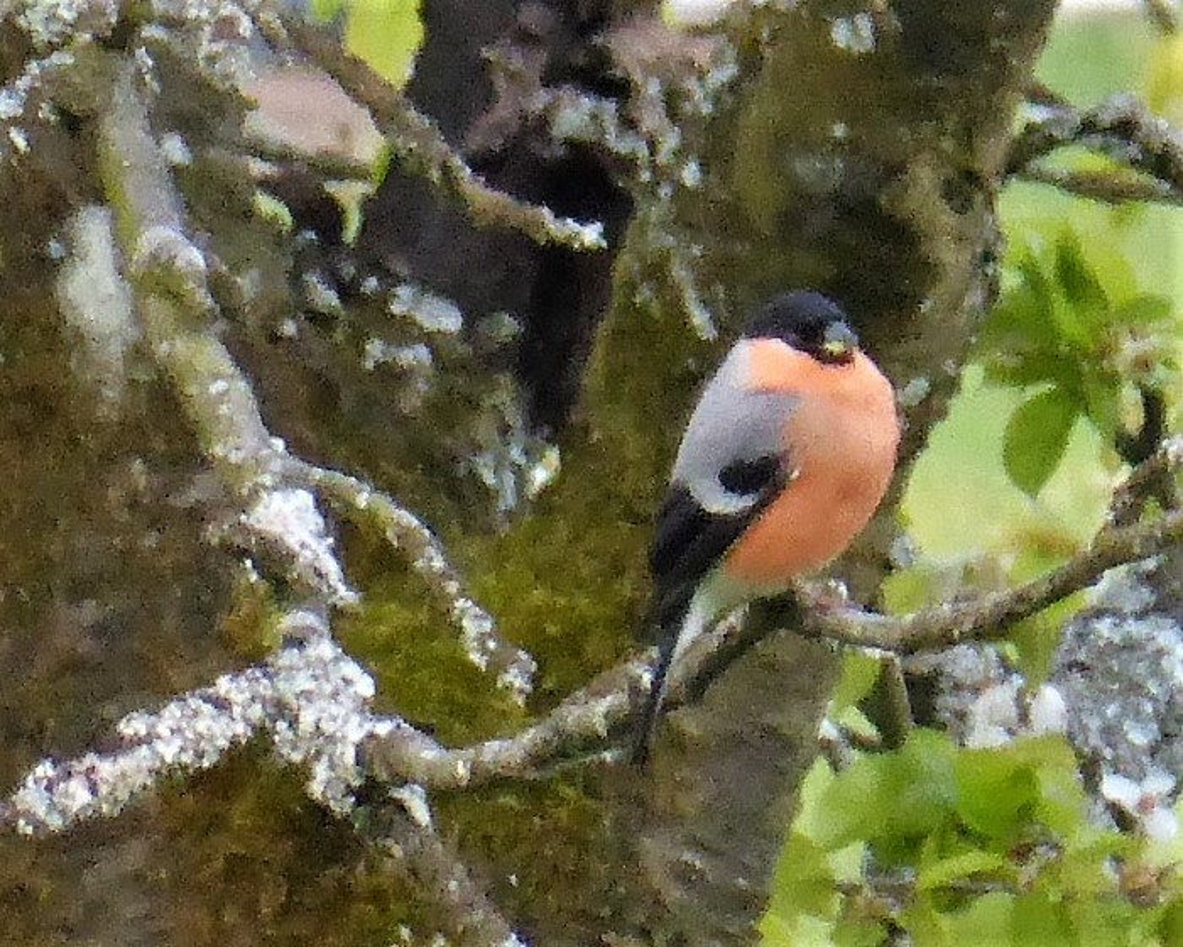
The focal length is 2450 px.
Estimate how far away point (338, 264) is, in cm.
80.3
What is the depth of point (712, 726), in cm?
77.7
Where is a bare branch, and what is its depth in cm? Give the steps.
Position in the image: (425, 141)
Edges: (256, 16), (600, 249)
Apparent size = √((600 - 256)² + (249 - 16)²) = 415 px
True size ≈ 12.1 cm
Distance = focal length × true size / apparent size = 2450 × 12.1 / 415 = 71.4 cm
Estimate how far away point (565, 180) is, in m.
0.819
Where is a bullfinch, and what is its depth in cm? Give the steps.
Position in the image: (766, 474)
Edges: (634, 758), (844, 315)
Apparent size = √((844 - 634)² + (758 - 315)²) = 490 px
True size ≈ 15.6 cm
Distance = focal length × true size / apparent size = 2450 × 15.6 / 490 = 78.0 cm
